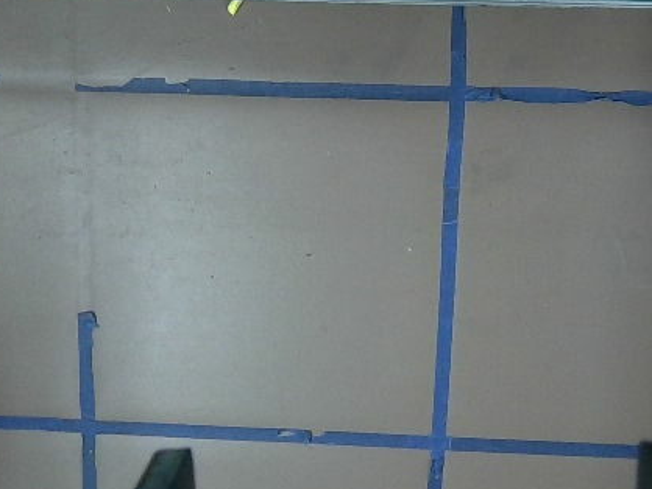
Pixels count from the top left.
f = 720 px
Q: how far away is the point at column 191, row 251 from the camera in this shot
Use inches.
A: 19.6 in
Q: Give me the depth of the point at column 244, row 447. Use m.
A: 0.524 m
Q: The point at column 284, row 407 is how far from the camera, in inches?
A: 20.3 in
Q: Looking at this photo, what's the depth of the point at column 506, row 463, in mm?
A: 511 mm
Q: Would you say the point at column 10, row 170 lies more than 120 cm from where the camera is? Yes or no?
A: No
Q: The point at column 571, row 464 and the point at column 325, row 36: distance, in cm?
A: 34.0 cm
